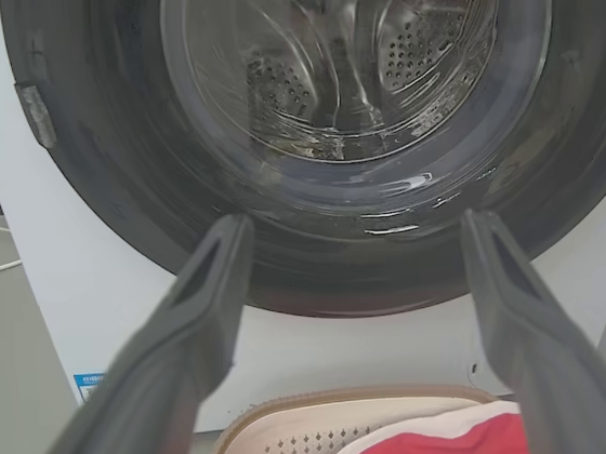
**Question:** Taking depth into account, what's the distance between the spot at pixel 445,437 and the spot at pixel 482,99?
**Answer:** Approximately 32.0 centimeters.

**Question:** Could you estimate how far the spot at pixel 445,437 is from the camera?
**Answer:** Approximately 50.4 centimeters.

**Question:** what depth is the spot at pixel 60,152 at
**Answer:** Approximately 41.7 centimeters.

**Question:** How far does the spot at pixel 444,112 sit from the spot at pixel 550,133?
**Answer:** Approximately 10.0 centimeters.

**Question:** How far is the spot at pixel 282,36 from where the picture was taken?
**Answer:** Approximately 43.8 centimeters.

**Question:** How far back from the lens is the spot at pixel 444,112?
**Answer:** Approximately 47.8 centimeters.

